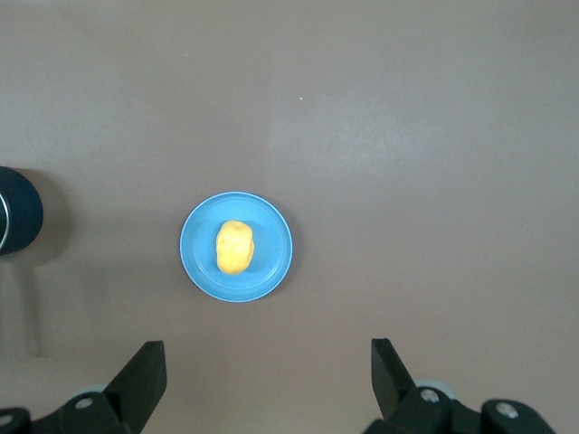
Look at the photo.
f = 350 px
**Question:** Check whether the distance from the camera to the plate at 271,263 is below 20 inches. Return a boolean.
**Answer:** false

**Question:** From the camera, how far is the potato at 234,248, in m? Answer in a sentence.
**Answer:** From where the picture was taken, the potato at 234,248 is about 0.581 meters away.

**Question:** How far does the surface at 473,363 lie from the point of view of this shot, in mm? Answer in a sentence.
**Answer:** Along the camera's viewing axis, the surface at 473,363 is 667 millimeters out.

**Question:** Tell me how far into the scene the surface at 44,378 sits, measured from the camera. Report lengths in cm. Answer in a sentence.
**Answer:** The surface at 44,378 appears at a camera distance of 67.7 centimeters.

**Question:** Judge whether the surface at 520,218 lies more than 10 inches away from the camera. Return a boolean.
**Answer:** true

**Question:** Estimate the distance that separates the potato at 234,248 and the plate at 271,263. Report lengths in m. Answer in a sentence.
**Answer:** As the crow flies, the potato at 234,248 to the plate at 271,263 is 0.086 meters.

